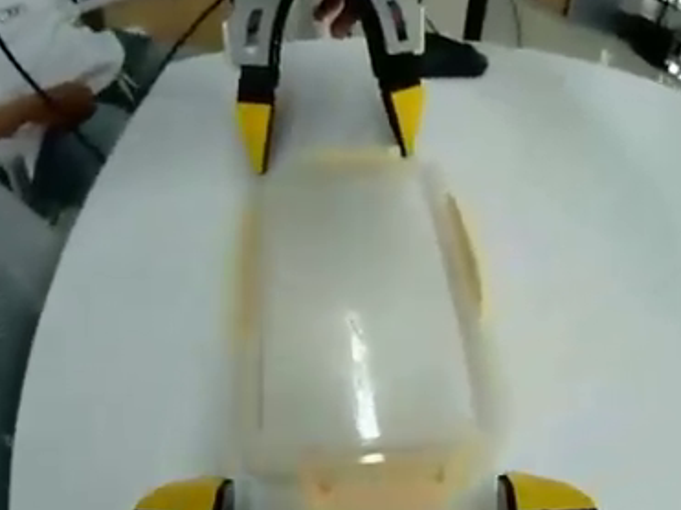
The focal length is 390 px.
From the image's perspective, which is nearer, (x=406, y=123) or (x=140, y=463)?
(x=140, y=463)

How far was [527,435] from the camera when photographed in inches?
5.41

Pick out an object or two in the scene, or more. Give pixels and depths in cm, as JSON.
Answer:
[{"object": "container", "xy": [357, 338], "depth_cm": 17.1}, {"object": "yellow end latch", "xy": [364, 487], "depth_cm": 12.9}]

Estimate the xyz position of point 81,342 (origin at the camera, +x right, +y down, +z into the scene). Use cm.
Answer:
(-14.1, 4.3, 17.3)

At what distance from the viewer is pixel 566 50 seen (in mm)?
2526

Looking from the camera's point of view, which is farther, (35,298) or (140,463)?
(35,298)

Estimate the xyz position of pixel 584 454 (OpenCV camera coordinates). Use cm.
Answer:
(10.6, 8.5, 12.9)

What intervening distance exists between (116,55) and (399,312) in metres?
0.700

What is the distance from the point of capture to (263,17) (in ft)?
0.610

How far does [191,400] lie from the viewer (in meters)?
0.153

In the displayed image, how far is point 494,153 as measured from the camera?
26.0cm

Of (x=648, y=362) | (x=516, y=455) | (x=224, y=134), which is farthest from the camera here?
(x=224, y=134)

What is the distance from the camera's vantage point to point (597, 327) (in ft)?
0.552

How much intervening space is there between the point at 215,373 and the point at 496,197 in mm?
190

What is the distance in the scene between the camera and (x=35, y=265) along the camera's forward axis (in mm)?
207

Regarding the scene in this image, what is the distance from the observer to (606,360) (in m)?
0.156

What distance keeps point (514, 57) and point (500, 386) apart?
1.361 ft

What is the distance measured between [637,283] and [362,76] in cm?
28.8
